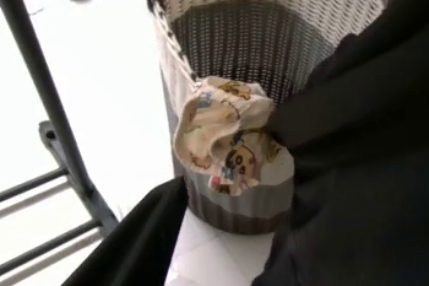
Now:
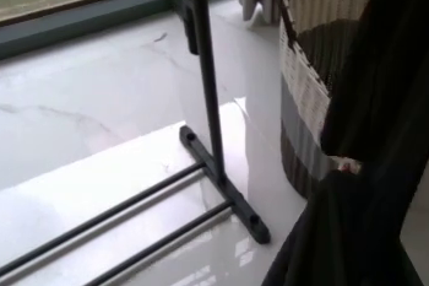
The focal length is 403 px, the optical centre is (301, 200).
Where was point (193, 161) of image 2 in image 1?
[55, 166]
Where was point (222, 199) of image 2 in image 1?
[88, 217]
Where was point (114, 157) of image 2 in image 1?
out of view
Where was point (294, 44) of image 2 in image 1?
[155, 7]
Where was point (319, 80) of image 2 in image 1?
[184, 54]
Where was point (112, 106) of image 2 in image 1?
out of view
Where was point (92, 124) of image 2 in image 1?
out of view
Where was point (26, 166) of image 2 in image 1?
out of view
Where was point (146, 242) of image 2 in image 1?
out of view
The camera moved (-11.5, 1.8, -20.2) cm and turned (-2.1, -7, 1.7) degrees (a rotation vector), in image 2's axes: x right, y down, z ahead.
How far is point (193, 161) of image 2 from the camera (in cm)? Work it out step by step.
Same point in image 1: (55, 166)
Lens distortion: small
Corrected for the turn = (55, 166) rotated by (2.1, 7, -1.7) degrees = (116, 160)
Disparity in x = 116 − 193 = -77 px
Pixels from centre = 116 − 301 = -185 px
Depth = (focal length × move right − pixels from centre × move ahead) / disparity = (403 × (-11.5) − (-185) × (-20.2)) / (-77) = (-4634.5 − 3737) / (-77) = -8371.5 / (-77) = 108.7 cm
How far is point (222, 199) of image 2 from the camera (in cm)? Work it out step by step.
Same point in image 1: (88, 217)
Lens distortion: small
Corrected for the turn = (88, 217) rotated by (2.1, 7, -1.7) degrees = (148, 207)
Disparity in x = 148 − 222 = -74 px
Pixels from centre = 148 − 301 = -153 px
Depth = (focal length × move right − pixels from centre × move ahead) / disparity = (403 × (-11.5) − (-153) × (-20.2)) / (-74) = (-4634.5 − 3090.6) / (-74) = -7725.1 / (-74) = 104.4 cm
